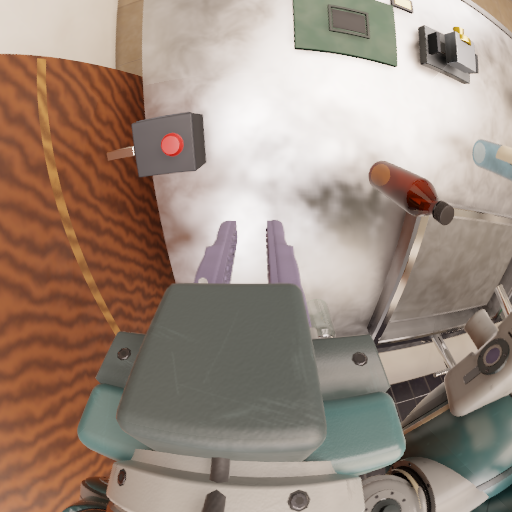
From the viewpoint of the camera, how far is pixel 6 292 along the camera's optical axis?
6.57 inches

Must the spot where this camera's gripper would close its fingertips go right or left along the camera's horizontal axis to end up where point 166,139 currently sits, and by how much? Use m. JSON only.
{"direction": "left", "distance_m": 0.126}

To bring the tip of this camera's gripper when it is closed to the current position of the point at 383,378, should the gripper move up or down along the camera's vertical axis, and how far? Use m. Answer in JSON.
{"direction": "down", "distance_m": 0.050}

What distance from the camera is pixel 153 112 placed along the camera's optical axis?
0.33m

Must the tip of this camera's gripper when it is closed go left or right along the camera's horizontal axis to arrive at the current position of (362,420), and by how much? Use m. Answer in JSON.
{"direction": "right", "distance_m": 0.027}

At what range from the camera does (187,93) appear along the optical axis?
31.8 centimetres

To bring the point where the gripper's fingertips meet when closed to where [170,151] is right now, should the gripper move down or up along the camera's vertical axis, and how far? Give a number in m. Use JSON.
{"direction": "up", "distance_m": 0.133}

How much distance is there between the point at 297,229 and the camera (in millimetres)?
457

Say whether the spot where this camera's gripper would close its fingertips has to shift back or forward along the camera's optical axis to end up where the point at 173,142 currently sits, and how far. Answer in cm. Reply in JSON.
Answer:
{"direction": "forward", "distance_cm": 12.5}

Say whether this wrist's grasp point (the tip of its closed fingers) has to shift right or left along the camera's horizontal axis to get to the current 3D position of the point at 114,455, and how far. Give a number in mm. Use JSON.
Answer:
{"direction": "left", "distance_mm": 29}

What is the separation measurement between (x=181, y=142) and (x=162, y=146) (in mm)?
29

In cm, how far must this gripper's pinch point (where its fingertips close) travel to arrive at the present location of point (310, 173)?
28.2

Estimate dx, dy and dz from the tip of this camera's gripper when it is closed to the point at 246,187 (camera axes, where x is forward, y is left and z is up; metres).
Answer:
(0.245, 0.014, 0.107)

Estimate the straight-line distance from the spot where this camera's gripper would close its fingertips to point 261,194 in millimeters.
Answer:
270

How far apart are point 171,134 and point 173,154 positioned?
0.100ft

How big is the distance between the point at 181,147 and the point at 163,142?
28 mm

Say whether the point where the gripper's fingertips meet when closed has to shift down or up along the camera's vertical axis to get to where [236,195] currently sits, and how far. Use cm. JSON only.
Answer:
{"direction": "up", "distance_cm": 9.4}

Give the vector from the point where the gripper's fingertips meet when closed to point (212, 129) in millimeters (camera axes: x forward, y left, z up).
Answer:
(188, 72, 199)

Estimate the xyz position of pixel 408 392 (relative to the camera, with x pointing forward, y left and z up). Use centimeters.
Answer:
(81.2, -72.9, -65.3)

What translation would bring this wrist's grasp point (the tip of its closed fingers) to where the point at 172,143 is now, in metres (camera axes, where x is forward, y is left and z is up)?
(0.126, 0.117, 0.143)
